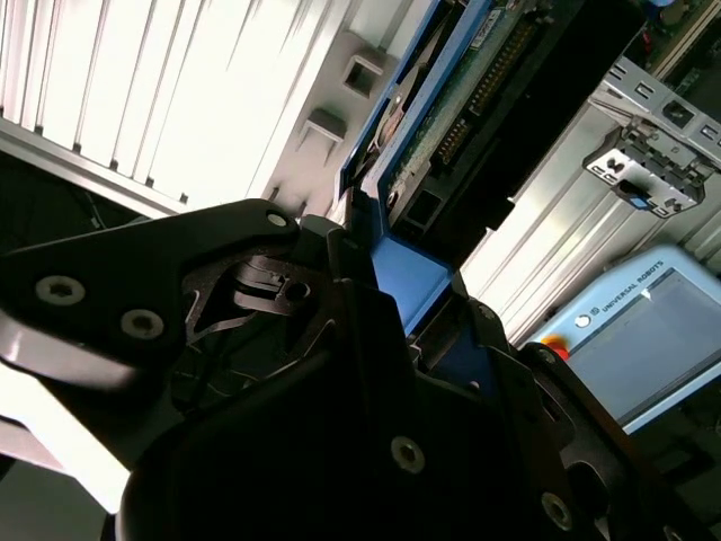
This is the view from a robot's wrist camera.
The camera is 46.0 cm above the work surface.
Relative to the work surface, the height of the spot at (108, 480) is 42.2 cm.
